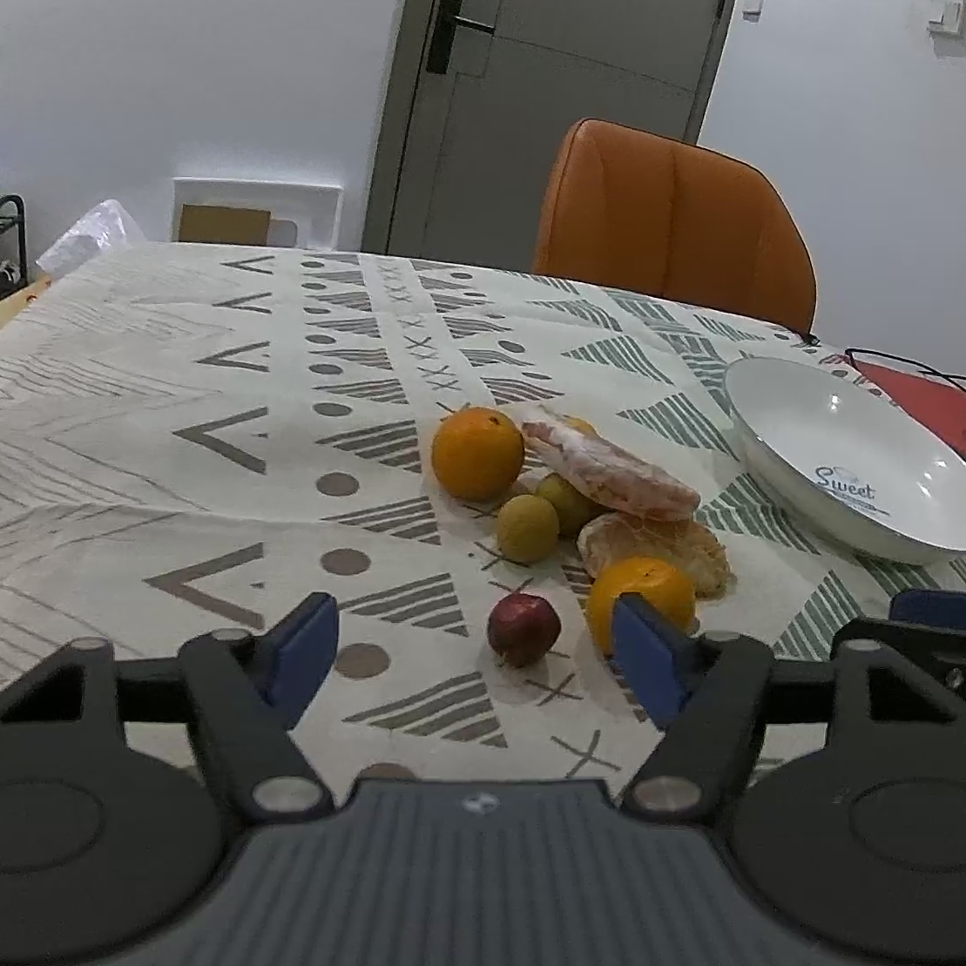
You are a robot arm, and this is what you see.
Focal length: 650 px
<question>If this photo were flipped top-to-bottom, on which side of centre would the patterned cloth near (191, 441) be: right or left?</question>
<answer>Left</answer>
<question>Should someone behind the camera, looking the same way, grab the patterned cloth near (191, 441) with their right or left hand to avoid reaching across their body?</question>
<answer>Left</answer>
